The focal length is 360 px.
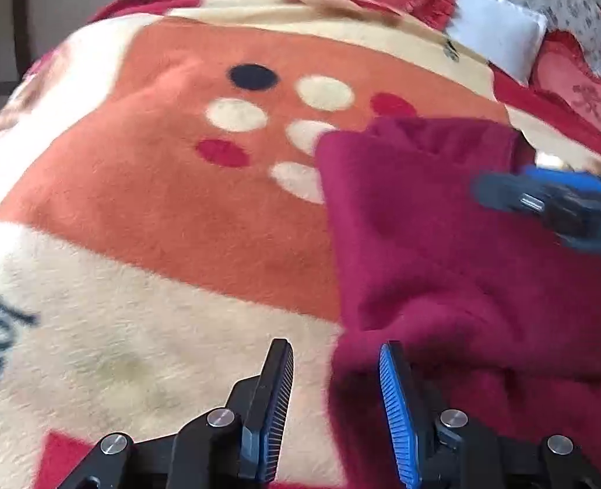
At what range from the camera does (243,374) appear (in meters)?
0.142

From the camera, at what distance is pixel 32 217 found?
14.5 cm

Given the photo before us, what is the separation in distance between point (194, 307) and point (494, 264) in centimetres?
15.2

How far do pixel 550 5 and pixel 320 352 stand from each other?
1.056 metres

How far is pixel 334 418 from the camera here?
0.448ft

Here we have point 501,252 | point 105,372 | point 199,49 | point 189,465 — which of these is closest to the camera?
point 189,465

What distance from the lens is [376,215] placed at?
17.9 centimetres

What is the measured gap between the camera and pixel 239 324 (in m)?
0.153

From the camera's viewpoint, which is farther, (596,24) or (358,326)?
(596,24)

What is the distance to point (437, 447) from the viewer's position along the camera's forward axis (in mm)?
69

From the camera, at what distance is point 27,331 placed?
0.385ft

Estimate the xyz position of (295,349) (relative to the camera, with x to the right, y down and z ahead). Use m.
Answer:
(-0.002, 0.046, 0.155)

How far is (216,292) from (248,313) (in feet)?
0.057

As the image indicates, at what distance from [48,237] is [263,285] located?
0.110 m

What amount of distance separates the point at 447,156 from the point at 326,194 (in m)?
0.095

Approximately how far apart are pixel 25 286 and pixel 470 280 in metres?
0.215

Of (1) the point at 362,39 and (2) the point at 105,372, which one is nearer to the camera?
(2) the point at 105,372

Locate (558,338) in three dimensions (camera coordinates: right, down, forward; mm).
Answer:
(137, 49, 151)

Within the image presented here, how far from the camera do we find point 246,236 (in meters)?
0.178

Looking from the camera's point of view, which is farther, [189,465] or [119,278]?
[119,278]

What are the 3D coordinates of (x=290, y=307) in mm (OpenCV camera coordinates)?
(-5, 29, 165)

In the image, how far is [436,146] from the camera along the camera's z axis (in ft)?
0.738

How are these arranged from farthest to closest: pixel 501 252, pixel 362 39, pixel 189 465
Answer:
pixel 362 39, pixel 501 252, pixel 189 465
